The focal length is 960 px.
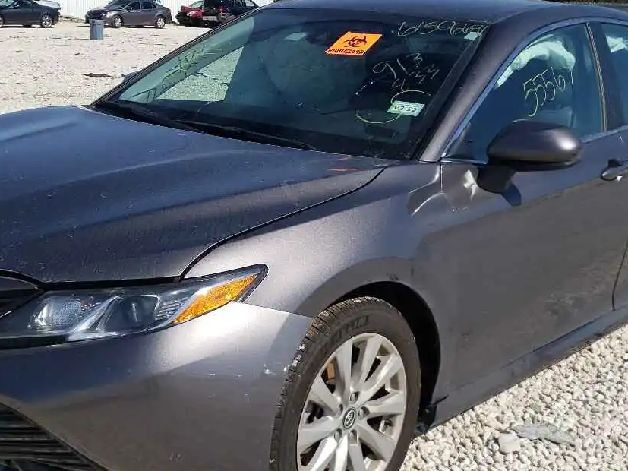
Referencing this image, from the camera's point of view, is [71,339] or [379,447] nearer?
[71,339]

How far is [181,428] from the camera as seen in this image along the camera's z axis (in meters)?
2.43

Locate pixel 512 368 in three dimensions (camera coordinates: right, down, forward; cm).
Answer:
(73, 49, 354)

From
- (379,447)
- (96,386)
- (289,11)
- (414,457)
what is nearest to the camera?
(96,386)

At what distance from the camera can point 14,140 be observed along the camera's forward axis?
349 cm

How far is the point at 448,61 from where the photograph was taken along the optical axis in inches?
139

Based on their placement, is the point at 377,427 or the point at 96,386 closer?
the point at 96,386

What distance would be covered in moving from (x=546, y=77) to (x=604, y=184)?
19.6 inches

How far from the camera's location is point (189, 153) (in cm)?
320

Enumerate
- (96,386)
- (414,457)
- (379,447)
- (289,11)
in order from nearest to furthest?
(96,386) < (379,447) < (414,457) < (289,11)

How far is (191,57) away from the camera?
14.0 feet

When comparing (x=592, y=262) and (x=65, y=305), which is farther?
(x=592, y=262)

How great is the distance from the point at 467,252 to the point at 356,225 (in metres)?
0.55

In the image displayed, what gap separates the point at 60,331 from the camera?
2410 millimetres

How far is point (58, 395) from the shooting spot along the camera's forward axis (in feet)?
7.75

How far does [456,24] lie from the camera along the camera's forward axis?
375cm

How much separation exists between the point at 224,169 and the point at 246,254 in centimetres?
55

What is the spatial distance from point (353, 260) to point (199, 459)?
71 cm

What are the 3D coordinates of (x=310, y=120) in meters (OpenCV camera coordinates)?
(-0.01, -0.41, 3.45)

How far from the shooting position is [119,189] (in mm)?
2860

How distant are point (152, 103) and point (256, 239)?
60.5 inches

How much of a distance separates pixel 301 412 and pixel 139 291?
0.58 m

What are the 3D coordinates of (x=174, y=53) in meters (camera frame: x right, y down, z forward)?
(-0.67, -0.87, 4.61)
